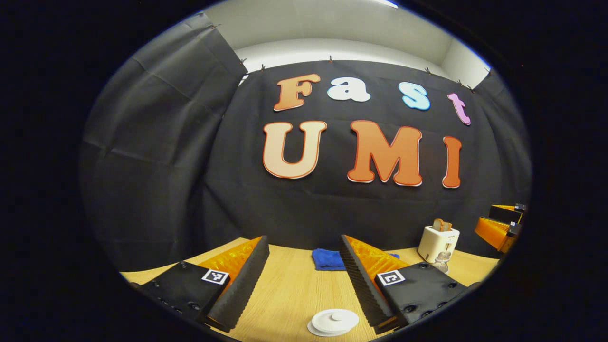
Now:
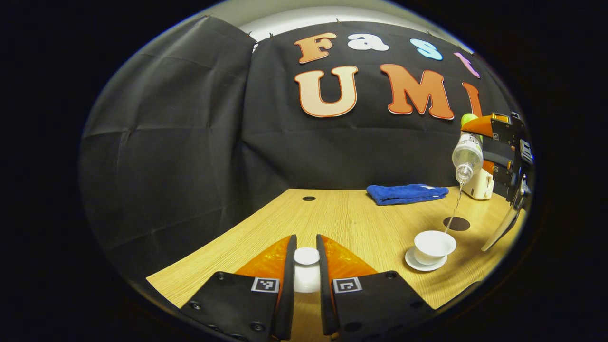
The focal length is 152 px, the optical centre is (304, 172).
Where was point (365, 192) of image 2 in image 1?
[310, 253]
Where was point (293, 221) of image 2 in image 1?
hidden
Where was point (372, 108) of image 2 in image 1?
[332, 172]
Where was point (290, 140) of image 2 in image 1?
[246, 192]
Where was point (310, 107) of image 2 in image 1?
[271, 164]
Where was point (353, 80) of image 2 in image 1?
[318, 139]
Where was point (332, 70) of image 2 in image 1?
[301, 124]
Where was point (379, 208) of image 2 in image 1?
[316, 272]
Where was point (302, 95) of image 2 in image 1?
[266, 149]
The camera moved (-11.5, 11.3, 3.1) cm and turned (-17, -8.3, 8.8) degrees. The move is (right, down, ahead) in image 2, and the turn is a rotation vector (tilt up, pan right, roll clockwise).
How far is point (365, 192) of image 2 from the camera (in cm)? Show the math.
In image 1: (310, 253)
Lens distortion: too large to triangulate
Depth by eye ≈ 69.6 cm
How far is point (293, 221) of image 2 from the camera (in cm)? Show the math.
In image 1: hidden, so can't triangulate
Depth by eye ≈ 43.9 cm
